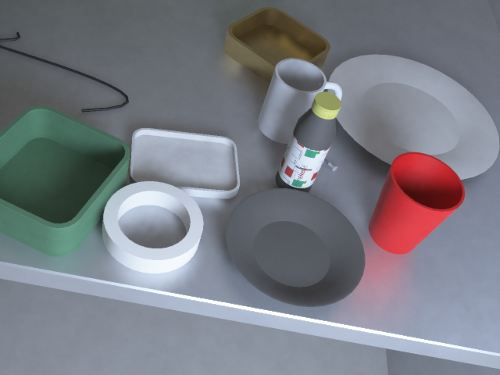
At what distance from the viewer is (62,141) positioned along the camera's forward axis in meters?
0.71

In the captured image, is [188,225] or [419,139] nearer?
[188,225]

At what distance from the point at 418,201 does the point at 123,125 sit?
368 millimetres

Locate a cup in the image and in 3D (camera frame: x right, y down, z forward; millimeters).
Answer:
(407, 216), at (170, 32, 667)

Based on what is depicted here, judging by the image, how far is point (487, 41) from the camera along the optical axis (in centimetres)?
111.4

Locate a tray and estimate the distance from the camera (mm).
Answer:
[56, 179], 676 mm

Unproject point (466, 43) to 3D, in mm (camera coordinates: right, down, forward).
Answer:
(380, -254, 1090)

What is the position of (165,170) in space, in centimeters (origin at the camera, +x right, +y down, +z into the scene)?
(-9.9, -2.0, 72.2)

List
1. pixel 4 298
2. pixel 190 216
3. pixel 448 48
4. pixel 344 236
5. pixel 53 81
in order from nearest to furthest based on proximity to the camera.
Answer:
pixel 190 216, pixel 344 236, pixel 53 81, pixel 448 48, pixel 4 298

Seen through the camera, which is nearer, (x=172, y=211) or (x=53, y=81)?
(x=172, y=211)

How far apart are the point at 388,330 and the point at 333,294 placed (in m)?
0.07

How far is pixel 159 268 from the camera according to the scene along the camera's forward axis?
24.62 inches

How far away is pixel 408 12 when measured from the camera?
3.654 feet

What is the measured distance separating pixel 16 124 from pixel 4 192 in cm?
7.4

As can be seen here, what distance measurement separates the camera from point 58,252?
2.007 ft

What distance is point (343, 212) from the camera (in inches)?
29.50

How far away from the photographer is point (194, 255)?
65.7 cm

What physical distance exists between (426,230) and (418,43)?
0.48 m

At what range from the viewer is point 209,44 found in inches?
35.78
